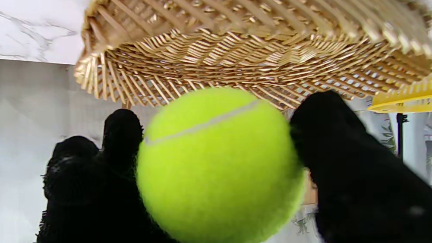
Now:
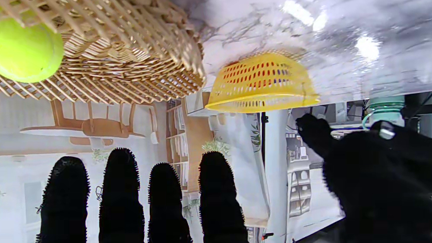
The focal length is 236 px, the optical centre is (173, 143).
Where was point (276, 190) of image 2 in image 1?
hidden
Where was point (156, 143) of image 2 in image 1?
hidden
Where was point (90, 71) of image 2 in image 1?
[243, 78]
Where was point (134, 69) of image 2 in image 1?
[292, 71]
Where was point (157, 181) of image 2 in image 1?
moved
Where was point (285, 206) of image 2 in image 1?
hidden
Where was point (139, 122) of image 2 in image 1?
hidden
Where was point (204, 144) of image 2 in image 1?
hidden
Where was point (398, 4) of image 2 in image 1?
out of view
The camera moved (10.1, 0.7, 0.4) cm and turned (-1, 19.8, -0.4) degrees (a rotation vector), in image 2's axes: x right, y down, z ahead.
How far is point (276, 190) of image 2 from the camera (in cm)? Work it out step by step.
Match in image 1: hidden, so can't triangulate
Estimated depth ≈ 212.0 cm
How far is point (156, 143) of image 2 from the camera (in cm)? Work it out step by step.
Match in image 1: hidden, so can't triangulate
Estimated depth ≈ 94.9 cm
